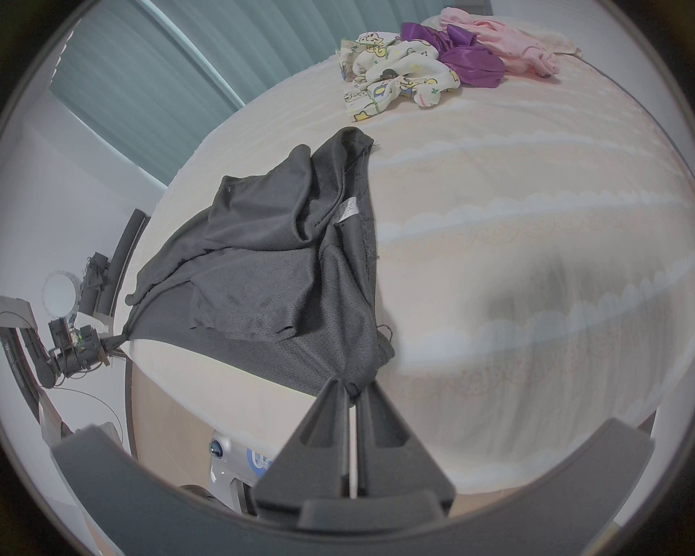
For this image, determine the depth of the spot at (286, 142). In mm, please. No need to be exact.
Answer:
245 mm
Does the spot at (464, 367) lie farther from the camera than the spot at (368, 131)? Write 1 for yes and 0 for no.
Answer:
0
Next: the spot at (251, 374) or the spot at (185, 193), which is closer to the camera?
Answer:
The spot at (251, 374)
